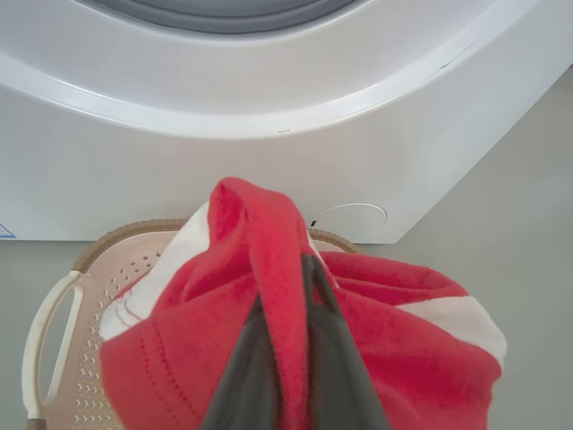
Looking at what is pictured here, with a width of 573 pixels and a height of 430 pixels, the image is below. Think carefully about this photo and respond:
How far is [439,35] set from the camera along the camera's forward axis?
19.8 cm

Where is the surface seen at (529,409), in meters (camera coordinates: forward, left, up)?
(0.411, -0.360, -0.289)

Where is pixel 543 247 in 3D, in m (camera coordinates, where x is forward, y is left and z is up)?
(0.599, -0.534, -0.067)

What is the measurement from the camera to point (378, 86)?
9.13 inches

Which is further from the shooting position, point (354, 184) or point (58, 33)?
point (354, 184)

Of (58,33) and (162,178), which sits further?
(162,178)

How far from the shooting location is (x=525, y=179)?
2.284ft

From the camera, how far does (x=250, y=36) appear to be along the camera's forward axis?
0.696ft

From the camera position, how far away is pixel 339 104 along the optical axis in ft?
0.809

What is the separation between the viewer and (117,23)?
20.5cm

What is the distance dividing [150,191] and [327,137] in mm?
201

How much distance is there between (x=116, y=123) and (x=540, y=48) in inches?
12.41

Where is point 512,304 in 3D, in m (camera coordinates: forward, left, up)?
(0.504, -0.394, -0.156)

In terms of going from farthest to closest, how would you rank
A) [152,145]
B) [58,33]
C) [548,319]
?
[548,319] → [152,145] → [58,33]

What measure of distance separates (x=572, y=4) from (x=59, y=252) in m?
0.521

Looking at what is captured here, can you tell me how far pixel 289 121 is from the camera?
258 millimetres

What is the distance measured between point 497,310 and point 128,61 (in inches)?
23.49

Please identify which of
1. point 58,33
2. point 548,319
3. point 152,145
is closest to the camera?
point 58,33

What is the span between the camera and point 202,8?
7.79 inches

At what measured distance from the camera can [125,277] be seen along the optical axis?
284mm

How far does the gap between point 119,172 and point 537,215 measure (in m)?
0.790

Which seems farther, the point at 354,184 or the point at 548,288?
the point at 548,288

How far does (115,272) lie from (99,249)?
2.6cm
